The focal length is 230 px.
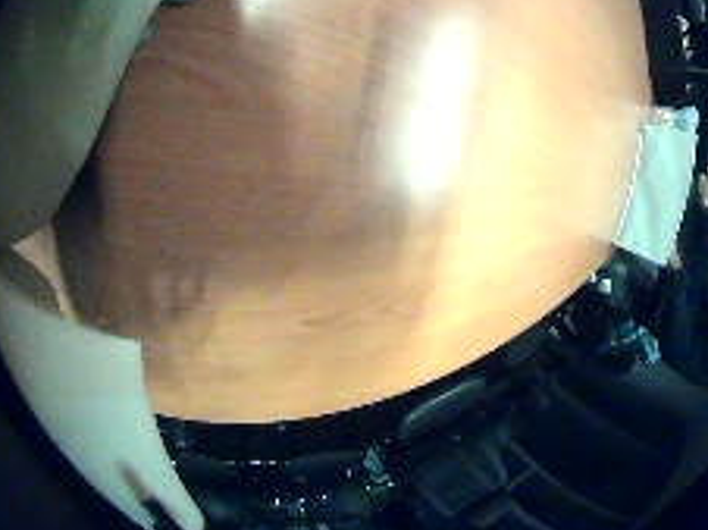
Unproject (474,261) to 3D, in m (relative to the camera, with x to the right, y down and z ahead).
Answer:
(0.087, 0.002, 0.161)

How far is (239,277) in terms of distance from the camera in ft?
0.358

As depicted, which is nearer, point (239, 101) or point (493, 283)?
point (239, 101)

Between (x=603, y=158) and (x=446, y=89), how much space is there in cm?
31.4

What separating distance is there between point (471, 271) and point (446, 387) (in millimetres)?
1082

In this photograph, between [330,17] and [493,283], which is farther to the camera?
[493,283]

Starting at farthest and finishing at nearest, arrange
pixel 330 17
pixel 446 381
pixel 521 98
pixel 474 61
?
pixel 446 381 → pixel 521 98 → pixel 474 61 → pixel 330 17

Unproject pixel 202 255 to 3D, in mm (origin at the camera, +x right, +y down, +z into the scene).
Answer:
(-67, 0, 97)

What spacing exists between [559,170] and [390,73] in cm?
19.0

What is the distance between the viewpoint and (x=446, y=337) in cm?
20.1

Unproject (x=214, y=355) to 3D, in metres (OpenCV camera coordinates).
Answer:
(-0.082, 0.059, 0.132)

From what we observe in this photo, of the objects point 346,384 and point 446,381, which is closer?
point 346,384

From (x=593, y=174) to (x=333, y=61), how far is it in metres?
0.338

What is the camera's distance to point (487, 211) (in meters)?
0.139

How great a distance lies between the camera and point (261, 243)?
0.102 metres

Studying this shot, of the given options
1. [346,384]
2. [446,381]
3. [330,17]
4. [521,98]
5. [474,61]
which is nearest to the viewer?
[330,17]

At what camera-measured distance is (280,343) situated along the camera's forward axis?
5.51 inches

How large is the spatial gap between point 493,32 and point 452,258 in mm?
146

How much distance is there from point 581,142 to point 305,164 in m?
0.271

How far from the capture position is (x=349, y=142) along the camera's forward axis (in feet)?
0.293

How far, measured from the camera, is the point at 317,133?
0.274 feet

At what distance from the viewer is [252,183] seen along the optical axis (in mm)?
87

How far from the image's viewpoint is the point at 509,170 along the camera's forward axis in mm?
128
